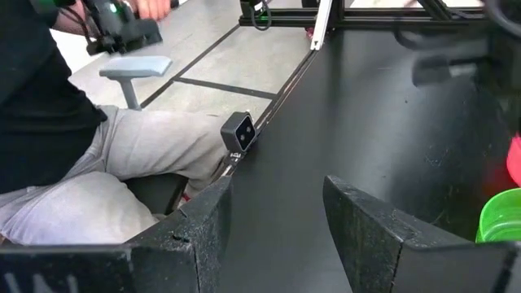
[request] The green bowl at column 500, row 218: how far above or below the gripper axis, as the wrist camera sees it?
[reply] Jog 3.9 inches down.
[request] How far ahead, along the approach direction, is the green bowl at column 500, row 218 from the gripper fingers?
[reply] Still 4.6 inches.
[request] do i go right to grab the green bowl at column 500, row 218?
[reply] Yes
